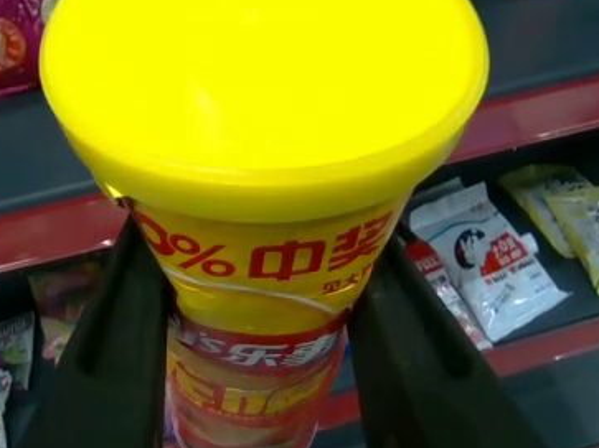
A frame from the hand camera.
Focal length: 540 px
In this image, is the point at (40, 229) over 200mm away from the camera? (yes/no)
yes
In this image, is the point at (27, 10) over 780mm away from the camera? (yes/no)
no
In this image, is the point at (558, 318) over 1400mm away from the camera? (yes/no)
no
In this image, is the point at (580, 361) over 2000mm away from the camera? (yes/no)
no
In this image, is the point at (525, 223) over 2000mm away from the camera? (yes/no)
no
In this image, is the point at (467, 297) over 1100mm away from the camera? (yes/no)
no
